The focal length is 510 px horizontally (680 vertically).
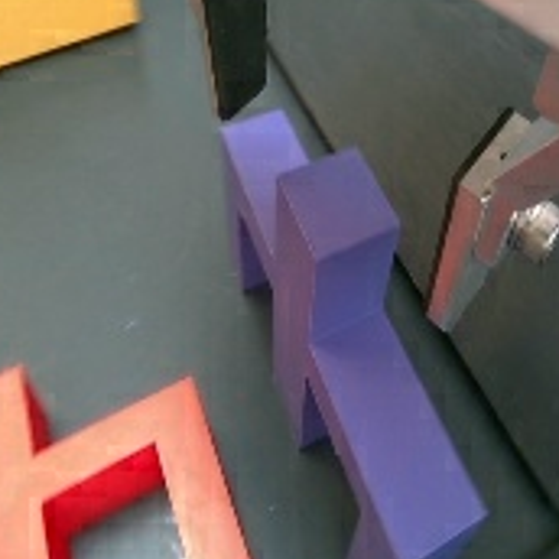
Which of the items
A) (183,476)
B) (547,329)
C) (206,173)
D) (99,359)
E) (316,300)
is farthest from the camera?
(206,173)

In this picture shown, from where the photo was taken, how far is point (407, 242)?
0.883 ft

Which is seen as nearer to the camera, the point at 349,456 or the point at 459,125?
the point at 349,456

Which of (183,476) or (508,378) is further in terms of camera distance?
(508,378)

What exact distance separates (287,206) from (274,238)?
0.037 m

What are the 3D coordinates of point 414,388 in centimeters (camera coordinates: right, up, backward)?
(4.6, -2.8, -16.9)

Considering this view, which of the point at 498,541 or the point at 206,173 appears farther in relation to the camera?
the point at 206,173

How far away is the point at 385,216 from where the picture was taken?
159 mm

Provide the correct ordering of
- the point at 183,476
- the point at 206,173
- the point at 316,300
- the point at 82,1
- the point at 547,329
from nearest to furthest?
the point at 316,300 → the point at 183,476 → the point at 547,329 → the point at 206,173 → the point at 82,1

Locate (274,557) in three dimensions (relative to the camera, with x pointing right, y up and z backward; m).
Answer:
(-0.002, -0.086, -0.208)

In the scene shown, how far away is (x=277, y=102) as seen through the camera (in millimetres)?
345

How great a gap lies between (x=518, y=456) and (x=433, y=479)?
3.88 inches

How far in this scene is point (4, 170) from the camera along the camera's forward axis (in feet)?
1.023

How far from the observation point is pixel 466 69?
0.256 meters

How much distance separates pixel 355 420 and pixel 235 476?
0.081 metres

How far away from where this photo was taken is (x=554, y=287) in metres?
0.217

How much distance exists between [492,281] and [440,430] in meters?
0.096

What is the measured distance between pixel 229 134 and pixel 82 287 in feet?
0.347

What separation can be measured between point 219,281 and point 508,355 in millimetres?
147

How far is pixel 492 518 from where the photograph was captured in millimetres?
215

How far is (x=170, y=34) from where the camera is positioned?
14.96 inches

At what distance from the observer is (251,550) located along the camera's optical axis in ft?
0.687

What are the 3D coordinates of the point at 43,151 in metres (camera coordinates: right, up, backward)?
(-0.145, 0.059, -0.320)
